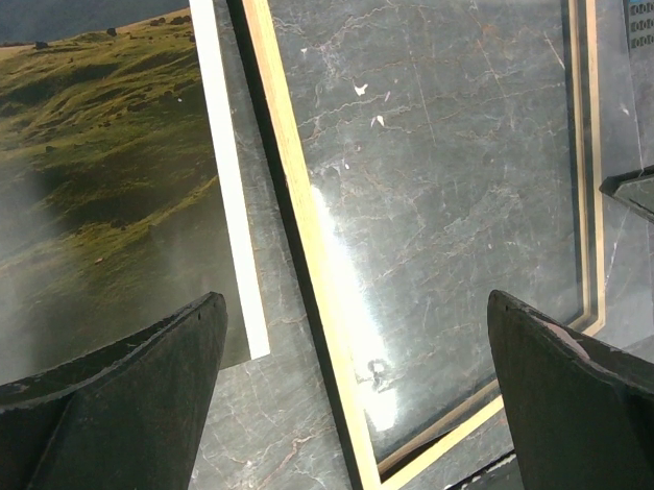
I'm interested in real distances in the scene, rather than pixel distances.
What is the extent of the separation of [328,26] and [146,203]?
154mm

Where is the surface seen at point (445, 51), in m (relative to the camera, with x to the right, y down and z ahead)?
(0.090, -0.146, 0.332)

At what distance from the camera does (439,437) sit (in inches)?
14.69

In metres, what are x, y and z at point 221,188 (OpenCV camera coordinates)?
(-0.059, -0.032, 0.261)

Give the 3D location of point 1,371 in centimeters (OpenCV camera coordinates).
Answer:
(-15.3, 6.0, 22.3)

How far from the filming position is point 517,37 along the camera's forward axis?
14.54 inches

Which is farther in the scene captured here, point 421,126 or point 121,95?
point 421,126

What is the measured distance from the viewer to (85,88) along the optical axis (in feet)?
0.73

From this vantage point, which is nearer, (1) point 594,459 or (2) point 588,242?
(1) point 594,459

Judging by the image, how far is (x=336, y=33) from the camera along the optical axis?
0.28 m

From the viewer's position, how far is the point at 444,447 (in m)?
0.37

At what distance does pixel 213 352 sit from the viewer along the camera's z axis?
13.7cm

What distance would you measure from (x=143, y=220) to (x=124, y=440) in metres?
0.17

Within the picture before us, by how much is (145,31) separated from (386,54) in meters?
0.15

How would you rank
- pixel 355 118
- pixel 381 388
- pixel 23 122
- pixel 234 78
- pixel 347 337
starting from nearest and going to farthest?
pixel 23 122 → pixel 234 78 → pixel 355 118 → pixel 347 337 → pixel 381 388

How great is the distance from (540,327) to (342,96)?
0.747 feet

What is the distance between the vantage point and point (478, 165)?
1.204ft

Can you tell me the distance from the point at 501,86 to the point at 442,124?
0.08 metres

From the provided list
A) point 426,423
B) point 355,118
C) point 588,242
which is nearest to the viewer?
point 355,118

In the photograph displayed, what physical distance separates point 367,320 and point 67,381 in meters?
0.26

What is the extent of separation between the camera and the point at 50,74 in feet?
0.70

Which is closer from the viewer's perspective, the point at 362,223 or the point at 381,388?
the point at 362,223

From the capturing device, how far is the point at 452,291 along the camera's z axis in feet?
1.22
